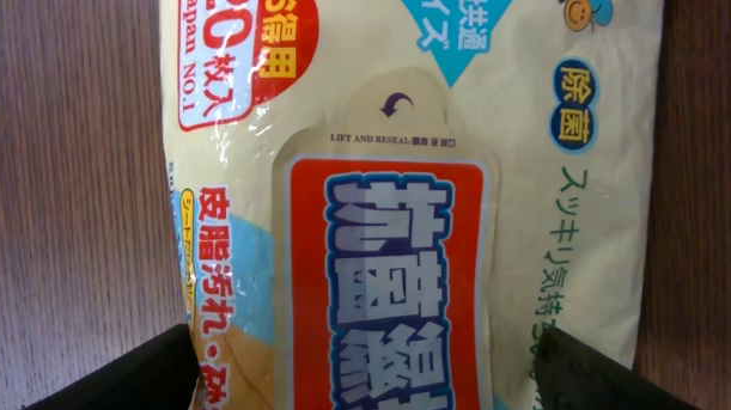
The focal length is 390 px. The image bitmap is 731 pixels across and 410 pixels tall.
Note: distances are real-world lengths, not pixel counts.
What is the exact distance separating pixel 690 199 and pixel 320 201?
10.5 centimetres

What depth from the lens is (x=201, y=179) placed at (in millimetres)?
78

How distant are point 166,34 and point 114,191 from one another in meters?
0.063

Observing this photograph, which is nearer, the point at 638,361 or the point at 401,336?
the point at 401,336

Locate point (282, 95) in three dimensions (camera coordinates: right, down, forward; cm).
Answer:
(-1.6, -2.1, 7.4)

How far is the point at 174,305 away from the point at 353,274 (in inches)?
2.89

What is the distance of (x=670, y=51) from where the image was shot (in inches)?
4.20

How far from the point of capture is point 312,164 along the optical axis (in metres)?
0.075

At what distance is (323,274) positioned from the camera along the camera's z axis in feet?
0.253

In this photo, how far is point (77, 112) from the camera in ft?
0.398

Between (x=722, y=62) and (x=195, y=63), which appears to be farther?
(x=722, y=62)

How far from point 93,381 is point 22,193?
3.69 inches

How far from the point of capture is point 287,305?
0.077 meters

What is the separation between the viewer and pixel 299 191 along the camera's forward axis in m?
0.075

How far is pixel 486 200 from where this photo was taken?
3.23 inches

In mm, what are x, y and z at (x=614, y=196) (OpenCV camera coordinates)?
(58, -2, 90)

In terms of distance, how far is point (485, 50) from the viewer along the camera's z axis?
81 millimetres

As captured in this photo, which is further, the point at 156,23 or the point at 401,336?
the point at 156,23

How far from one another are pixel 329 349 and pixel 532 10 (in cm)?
8.4

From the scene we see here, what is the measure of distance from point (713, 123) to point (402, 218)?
0.096 metres

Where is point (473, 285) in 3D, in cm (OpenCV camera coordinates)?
(2.3, 1.7, 8.3)
